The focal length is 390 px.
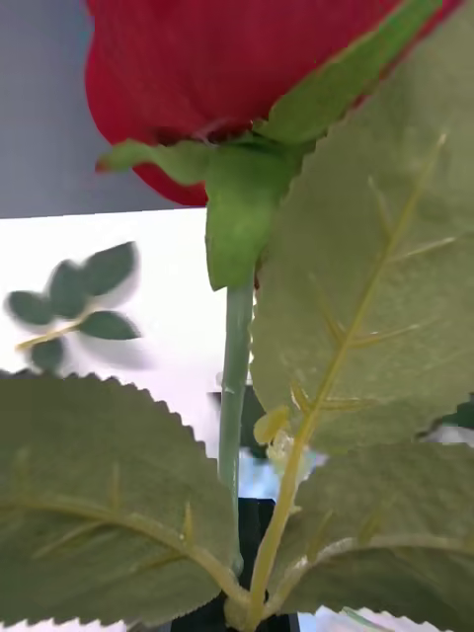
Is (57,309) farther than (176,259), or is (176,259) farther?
(176,259)

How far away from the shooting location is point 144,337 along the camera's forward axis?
1.101ft

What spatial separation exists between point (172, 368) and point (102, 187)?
213mm

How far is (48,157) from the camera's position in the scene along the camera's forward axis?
0.40 metres

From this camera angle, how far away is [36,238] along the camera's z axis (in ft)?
1.15

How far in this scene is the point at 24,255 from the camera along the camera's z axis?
1.112 ft

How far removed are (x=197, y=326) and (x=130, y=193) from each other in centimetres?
16.9

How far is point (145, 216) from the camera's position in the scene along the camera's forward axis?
0.40 meters

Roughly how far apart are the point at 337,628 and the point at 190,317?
264 millimetres

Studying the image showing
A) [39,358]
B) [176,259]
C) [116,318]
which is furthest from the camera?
[176,259]

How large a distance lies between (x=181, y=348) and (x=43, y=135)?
0.931 feet

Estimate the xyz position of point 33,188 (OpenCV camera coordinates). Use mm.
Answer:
(-200, -127, 380)

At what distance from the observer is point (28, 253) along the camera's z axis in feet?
1.12

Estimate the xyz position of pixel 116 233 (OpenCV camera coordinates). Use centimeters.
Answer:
(-11.6, -8.1, 37.7)

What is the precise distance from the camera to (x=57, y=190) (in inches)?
15.27

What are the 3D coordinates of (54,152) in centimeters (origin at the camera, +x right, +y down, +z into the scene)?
(-19.1, -17.4, 40.8)

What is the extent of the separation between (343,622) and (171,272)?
0.31 metres

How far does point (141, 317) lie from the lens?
0.34 meters

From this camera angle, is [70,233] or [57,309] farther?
[70,233]

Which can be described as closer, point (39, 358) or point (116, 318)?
point (39, 358)

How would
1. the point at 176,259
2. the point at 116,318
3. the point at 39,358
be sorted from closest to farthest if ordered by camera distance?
the point at 39,358, the point at 116,318, the point at 176,259

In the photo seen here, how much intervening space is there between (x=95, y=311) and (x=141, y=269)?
6.2 cm

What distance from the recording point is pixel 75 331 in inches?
12.61
